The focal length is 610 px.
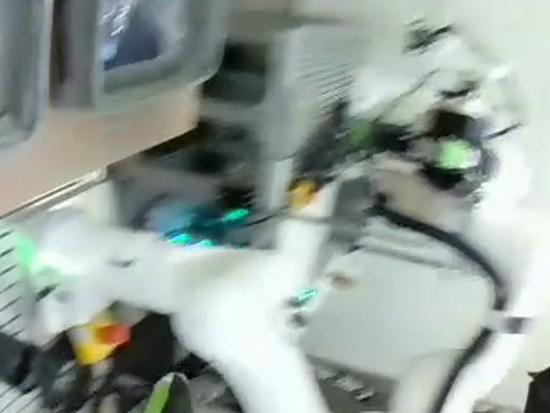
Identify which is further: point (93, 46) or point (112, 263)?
point (112, 263)

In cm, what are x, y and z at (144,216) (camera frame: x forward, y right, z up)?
(260.2, -56.4, -4.1)

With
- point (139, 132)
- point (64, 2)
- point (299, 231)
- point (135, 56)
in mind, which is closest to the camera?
point (64, 2)

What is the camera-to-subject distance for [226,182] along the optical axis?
6.931 feet

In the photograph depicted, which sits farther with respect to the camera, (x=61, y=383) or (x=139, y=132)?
(x=61, y=383)

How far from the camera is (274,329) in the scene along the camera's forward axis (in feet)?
2.794

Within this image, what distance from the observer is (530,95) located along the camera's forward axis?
10.030 ft

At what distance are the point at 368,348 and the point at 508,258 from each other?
315.2 cm

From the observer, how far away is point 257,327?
0.829 metres

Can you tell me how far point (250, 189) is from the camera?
2.096m

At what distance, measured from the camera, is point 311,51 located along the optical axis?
78.42 inches

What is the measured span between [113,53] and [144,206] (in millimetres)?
1871

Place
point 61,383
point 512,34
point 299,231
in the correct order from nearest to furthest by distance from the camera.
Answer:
point 61,383 → point 299,231 → point 512,34

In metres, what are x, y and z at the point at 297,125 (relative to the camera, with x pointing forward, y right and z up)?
(2.053, 0.075, 0.273)

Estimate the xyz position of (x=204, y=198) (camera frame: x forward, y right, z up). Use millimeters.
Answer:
(2127, -244, 30)

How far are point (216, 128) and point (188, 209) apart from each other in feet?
1.567

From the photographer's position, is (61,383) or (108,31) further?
(61,383)

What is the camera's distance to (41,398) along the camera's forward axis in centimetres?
103.9

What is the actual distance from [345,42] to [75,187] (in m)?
1.525

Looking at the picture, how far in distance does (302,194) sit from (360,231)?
48.1 centimetres

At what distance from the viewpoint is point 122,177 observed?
7.385 ft

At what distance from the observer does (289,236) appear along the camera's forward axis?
2.162 metres

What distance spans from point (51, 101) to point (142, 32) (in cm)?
19.4
